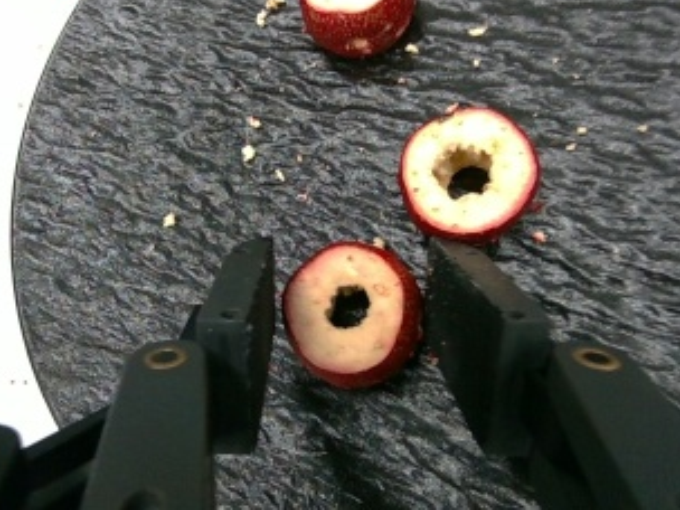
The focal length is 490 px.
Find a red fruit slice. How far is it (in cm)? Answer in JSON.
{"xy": [352, 303], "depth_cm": 10.6}
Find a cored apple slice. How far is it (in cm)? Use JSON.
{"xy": [359, 5], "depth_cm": 11.4}
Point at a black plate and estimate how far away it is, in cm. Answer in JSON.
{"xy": [654, 274], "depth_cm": 9.7}
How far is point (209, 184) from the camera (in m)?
0.137
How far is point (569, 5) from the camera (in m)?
0.114
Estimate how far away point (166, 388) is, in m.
0.061
